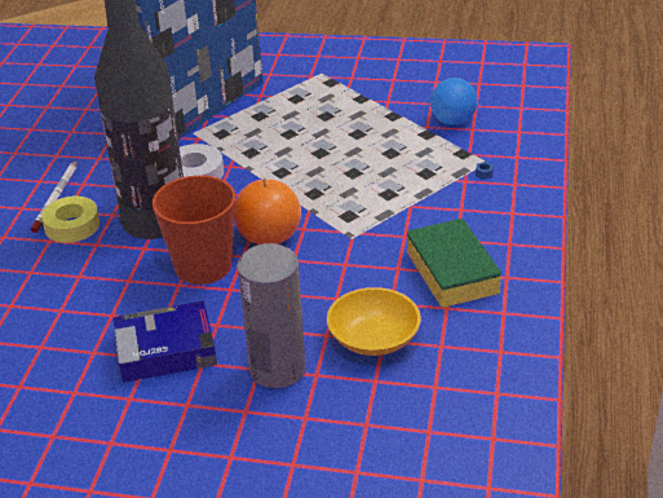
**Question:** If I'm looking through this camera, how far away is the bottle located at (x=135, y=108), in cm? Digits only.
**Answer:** 114.6

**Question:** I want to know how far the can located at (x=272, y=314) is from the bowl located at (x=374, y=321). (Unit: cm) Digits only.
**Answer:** 15.4

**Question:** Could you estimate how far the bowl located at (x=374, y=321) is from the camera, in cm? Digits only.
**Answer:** 112.3

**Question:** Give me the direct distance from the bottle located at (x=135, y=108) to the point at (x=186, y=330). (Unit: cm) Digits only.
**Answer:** 23.5

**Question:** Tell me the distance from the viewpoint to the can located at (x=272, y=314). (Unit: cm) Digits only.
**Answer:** 100.0

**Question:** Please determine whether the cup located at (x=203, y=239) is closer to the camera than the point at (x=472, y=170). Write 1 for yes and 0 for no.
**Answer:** 1

